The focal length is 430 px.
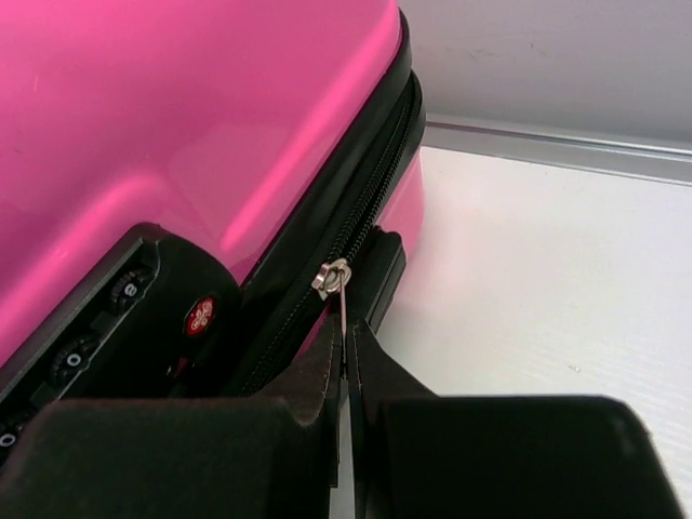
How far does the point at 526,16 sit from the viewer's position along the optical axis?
0.29m

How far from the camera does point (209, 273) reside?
0.10 m

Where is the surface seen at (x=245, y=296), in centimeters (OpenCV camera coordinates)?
(-3.0, 0.9, 11.9)

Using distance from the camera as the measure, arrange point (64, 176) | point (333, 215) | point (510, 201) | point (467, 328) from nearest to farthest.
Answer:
1. point (64, 176)
2. point (333, 215)
3. point (467, 328)
4. point (510, 201)

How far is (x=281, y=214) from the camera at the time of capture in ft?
0.43

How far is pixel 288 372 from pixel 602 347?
0.20 metres

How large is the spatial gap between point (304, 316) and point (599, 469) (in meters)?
0.11

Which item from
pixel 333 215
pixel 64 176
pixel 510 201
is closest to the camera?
pixel 64 176

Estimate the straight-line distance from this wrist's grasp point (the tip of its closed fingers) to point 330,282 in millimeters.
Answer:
19

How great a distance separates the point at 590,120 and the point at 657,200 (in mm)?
88

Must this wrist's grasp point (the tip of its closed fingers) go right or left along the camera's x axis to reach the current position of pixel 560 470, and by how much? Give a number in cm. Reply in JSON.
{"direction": "right", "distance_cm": 1.8}

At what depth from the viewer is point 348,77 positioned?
14.1cm

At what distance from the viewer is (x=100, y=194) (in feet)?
0.31

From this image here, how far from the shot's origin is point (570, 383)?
220 millimetres

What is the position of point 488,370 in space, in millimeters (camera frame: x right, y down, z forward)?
(74, 58, 233)

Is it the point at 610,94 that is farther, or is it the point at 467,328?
the point at 610,94

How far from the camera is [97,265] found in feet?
0.30

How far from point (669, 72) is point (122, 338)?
350 mm

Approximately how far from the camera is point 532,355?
232 mm

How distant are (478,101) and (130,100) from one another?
1.034 feet

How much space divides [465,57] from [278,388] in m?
0.33

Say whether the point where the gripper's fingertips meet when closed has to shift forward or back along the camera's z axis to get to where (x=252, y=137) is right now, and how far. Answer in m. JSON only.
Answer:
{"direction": "back", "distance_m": 0.029}

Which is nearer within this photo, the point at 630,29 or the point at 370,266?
the point at 370,266

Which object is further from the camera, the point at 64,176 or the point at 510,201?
the point at 510,201

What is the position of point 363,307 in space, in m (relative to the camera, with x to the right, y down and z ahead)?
(0.003, 0.015, 0.146)

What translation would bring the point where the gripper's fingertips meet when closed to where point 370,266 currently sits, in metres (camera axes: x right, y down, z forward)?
(0.009, -0.021, 0.004)

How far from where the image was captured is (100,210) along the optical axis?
0.09 m
